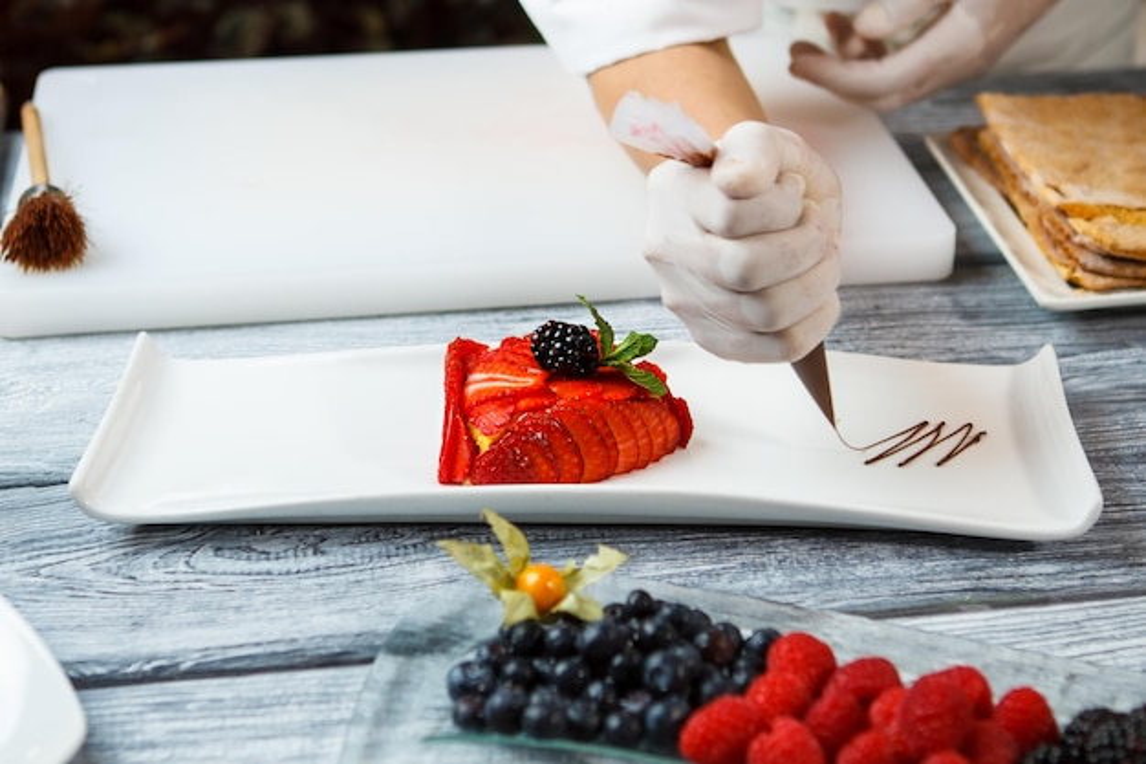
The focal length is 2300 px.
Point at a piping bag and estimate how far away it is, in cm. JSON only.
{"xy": [702, 151], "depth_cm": 91.7}
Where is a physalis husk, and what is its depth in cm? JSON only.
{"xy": [531, 576], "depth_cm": 84.8}
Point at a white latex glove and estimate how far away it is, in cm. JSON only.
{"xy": [749, 244], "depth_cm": 94.3}
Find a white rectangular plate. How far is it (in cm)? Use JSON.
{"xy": [716, 480], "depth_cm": 98.1}
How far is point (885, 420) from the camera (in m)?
1.03
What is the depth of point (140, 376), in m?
1.04
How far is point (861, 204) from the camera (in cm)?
122.5
